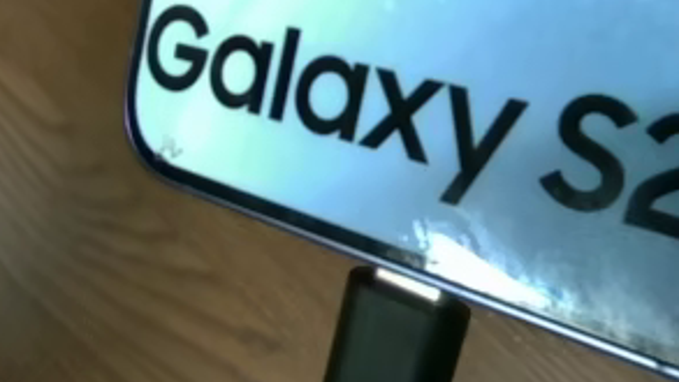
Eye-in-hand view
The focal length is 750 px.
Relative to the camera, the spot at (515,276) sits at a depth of 6 cm.
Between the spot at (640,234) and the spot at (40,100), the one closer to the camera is the spot at (640,234).
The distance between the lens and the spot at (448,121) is 6 cm.
